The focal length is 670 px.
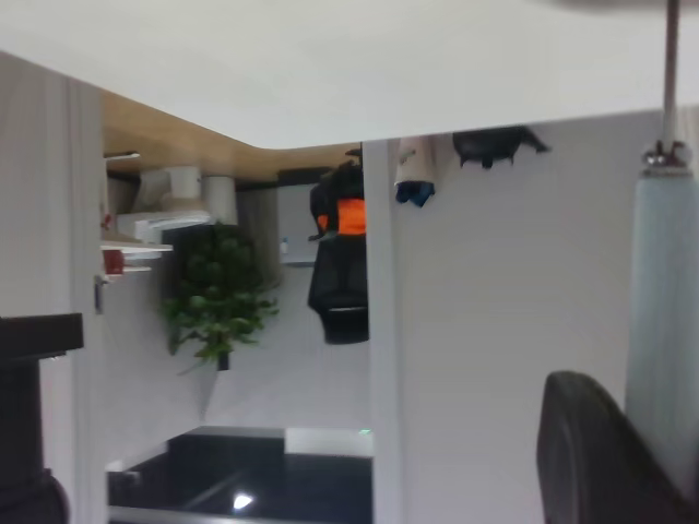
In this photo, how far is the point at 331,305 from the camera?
358.5cm

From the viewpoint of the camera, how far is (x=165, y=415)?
5.021m

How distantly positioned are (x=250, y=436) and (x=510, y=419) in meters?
4.088

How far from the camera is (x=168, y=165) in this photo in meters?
4.686

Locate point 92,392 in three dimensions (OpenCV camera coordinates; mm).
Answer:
(-726, 338, 1854)

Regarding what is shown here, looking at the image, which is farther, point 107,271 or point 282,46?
point 107,271

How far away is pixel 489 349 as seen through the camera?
57.98 inches

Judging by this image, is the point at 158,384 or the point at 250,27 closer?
the point at 250,27

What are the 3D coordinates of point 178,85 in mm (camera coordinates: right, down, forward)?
(-122, -126, 460)

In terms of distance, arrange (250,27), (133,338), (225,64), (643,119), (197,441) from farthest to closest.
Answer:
1. (197,441)
2. (133,338)
3. (643,119)
4. (225,64)
5. (250,27)

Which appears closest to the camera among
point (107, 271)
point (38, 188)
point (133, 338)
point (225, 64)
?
point (225, 64)

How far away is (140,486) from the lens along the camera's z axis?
507.4 centimetres

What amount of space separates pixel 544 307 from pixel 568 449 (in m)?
1.362

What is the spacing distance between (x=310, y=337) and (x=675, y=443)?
4911 mm

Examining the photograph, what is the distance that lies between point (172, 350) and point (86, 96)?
345.9 centimetres

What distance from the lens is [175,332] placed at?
5.107 m

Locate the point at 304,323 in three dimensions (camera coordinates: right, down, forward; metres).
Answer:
(-0.394, 0.406, 5.006)

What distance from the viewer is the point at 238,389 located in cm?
529.5

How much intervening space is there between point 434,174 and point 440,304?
29.4 cm

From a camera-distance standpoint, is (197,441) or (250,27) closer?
(250,27)

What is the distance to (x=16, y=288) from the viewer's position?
1.685 meters

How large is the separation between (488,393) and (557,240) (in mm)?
368

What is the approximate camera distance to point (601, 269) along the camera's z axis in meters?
1.356
